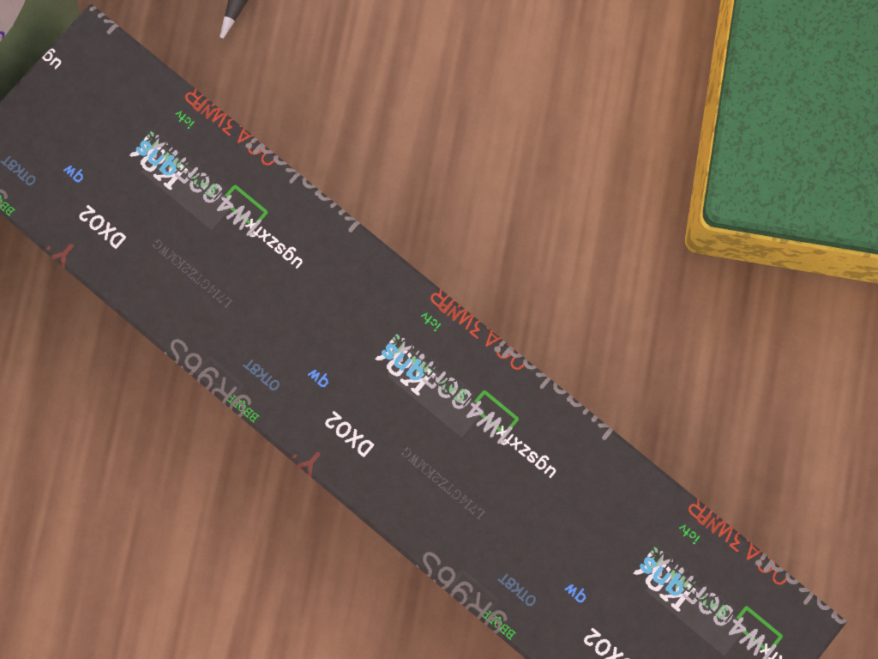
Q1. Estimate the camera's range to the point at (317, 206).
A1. That's 314 mm.

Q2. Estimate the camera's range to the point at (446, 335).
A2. That's 310 mm.

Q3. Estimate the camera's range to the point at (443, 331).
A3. That's 310 mm.

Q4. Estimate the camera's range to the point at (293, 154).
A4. That's 355 mm.

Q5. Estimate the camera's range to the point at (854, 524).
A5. That's 339 mm.

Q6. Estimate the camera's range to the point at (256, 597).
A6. That's 338 mm.

